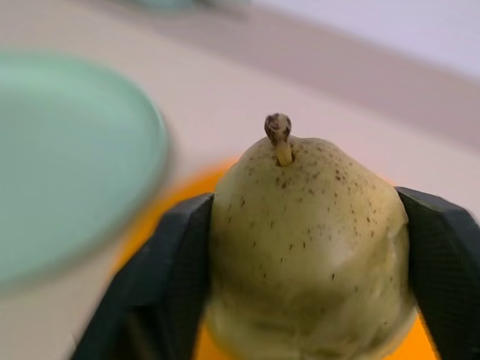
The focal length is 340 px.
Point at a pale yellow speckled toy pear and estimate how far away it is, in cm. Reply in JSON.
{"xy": [311, 305], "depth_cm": 7.3}
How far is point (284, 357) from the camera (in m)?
0.078
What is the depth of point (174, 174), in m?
0.221
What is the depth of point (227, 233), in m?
0.080
